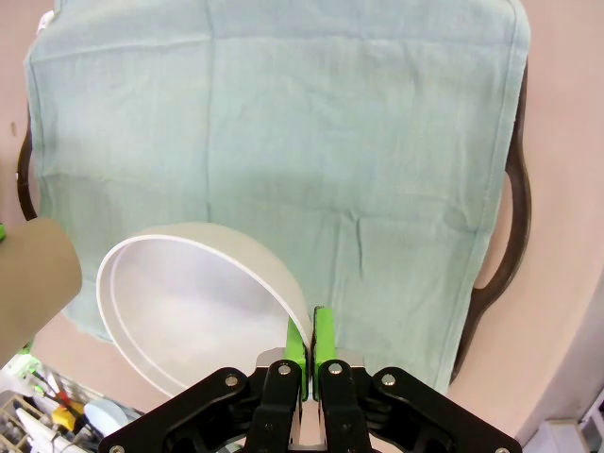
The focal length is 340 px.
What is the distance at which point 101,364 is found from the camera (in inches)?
14.03

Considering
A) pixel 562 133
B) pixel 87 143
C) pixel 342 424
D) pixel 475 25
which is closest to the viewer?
pixel 342 424

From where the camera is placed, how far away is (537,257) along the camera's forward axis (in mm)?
217

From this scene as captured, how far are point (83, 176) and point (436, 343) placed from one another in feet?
1.063

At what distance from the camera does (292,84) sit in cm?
20.2

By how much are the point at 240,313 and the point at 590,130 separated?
0.267 metres

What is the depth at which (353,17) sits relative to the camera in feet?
0.574

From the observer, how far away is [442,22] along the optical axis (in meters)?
0.164

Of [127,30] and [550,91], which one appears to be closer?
[550,91]

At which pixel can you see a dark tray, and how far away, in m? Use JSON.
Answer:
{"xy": [514, 227], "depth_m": 0.185}

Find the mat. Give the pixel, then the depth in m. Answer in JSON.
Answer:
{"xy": [311, 142], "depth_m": 0.213}

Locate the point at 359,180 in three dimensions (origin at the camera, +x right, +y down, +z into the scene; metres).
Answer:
(0.036, -0.034, 0.217)

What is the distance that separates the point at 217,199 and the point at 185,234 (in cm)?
11.3

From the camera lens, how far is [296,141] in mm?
215

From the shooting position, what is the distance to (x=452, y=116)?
0.624ft

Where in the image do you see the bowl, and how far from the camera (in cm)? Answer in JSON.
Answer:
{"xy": [190, 302], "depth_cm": 17.8}

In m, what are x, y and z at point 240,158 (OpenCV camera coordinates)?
(-0.043, -0.051, 0.226)

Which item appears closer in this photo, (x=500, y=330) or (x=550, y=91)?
(x=550, y=91)

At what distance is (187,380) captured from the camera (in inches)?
6.95

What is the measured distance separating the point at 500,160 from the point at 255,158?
16.1 cm
